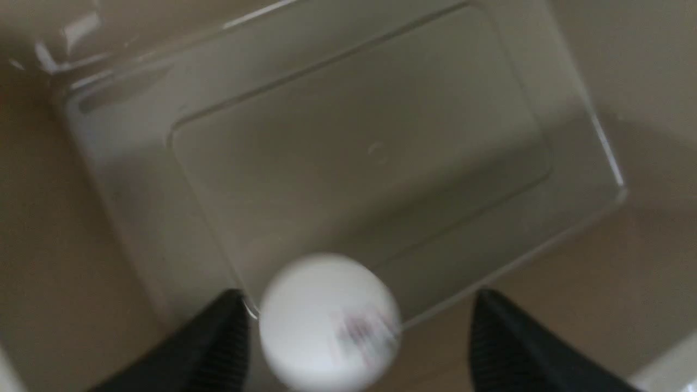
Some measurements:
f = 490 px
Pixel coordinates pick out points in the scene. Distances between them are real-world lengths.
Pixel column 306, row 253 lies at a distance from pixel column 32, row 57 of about 137mm.
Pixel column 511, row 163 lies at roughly 267mm from the camera.
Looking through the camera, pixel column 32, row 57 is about 194mm away.
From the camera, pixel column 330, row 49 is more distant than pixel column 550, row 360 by 159mm.
